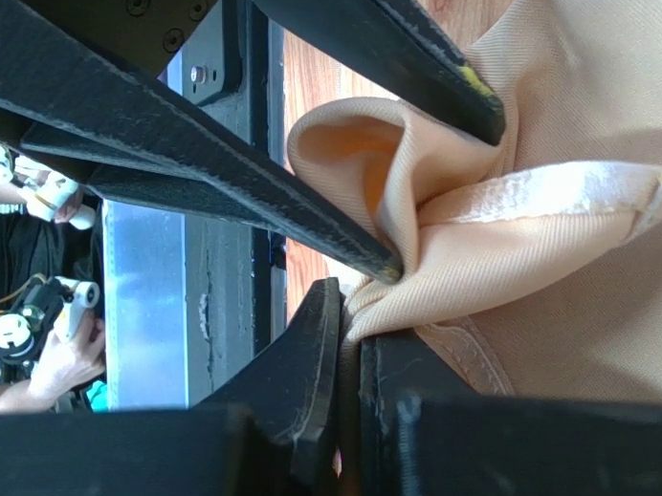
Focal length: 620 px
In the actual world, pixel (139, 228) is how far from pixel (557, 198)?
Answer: About 51.5cm.
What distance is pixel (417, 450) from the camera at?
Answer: About 3.3cm.
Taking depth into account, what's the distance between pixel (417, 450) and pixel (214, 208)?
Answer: About 10.3cm.
